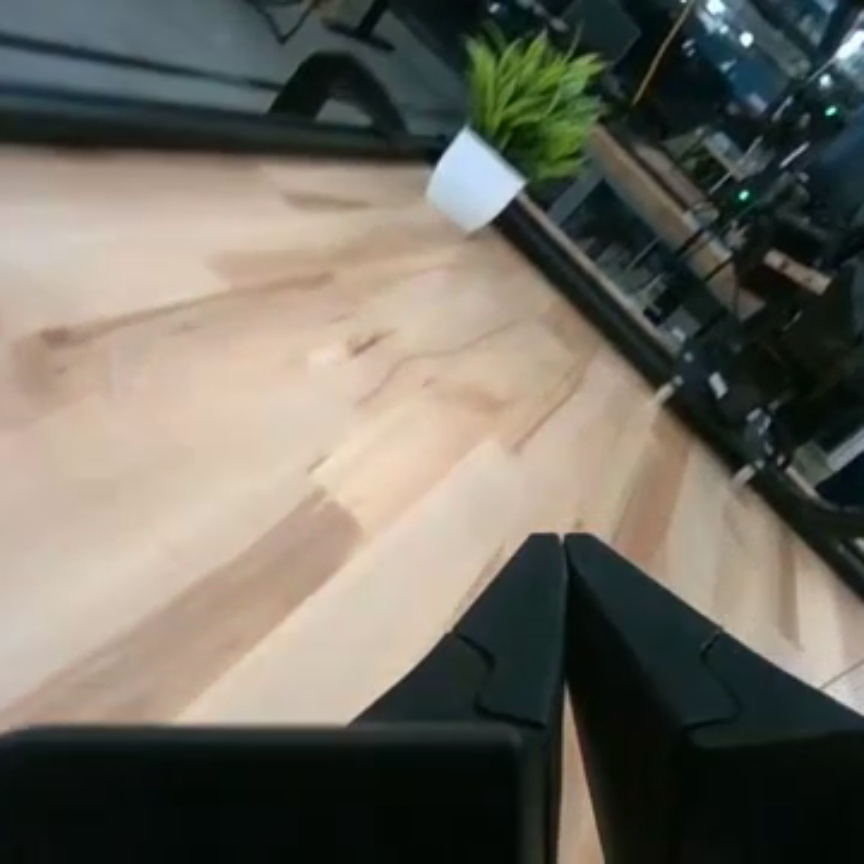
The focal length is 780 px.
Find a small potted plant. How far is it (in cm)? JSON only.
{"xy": [534, 106], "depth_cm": 65.2}
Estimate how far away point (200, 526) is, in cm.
27.0
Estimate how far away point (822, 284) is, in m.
0.563
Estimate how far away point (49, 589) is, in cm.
21.6
